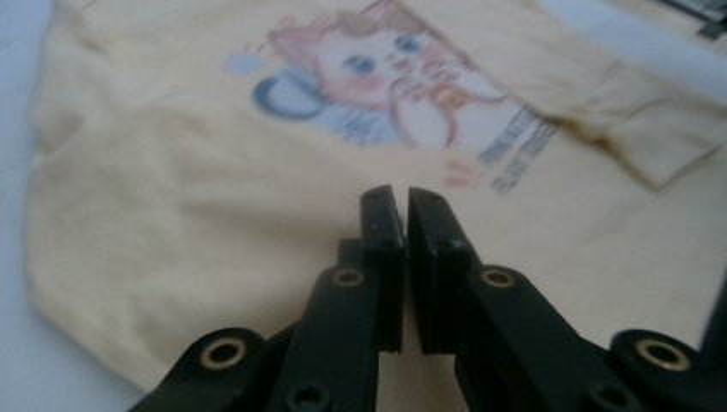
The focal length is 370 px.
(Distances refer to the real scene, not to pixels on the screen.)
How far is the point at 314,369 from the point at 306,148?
0.570 ft

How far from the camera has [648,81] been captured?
0.30 meters

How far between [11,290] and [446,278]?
17.9 centimetres

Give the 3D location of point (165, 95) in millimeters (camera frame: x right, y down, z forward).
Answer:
(-123, -69, 230)

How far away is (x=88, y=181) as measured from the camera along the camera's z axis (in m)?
0.19

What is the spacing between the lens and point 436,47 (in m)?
0.29

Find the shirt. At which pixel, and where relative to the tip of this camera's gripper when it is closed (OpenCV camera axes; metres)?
(172, 172), offset (-0.111, -0.026, 0.082)

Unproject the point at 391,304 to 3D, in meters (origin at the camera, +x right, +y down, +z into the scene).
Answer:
(0.006, 0.022, 0.085)

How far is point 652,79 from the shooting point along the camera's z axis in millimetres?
301

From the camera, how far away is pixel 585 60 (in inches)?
12.05

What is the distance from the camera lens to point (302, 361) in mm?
54

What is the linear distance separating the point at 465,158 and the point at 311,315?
18.0 centimetres

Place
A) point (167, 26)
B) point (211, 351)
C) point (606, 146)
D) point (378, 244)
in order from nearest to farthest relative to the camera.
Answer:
1. point (211, 351)
2. point (378, 244)
3. point (606, 146)
4. point (167, 26)

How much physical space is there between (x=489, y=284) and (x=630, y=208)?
19.4cm

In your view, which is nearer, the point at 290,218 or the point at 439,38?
the point at 290,218

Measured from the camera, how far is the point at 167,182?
192mm

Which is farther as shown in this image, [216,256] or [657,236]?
[657,236]

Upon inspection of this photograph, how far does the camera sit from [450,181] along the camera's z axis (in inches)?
8.36
